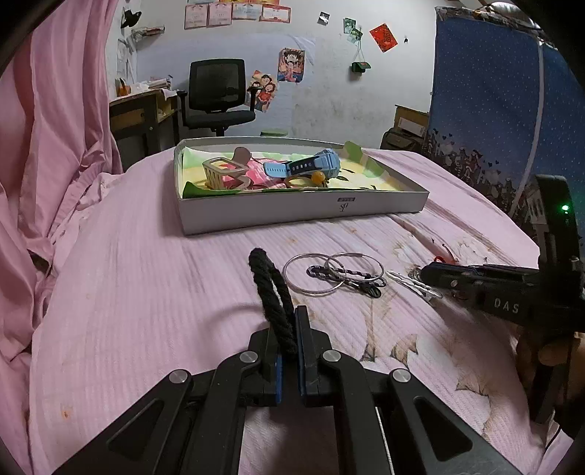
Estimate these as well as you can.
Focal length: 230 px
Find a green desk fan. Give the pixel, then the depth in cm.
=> not in view
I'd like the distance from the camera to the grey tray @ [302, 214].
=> 22.0 cm
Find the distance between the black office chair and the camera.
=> 148.4 cm
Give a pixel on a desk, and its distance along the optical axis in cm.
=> [141, 116], 66.7 cm
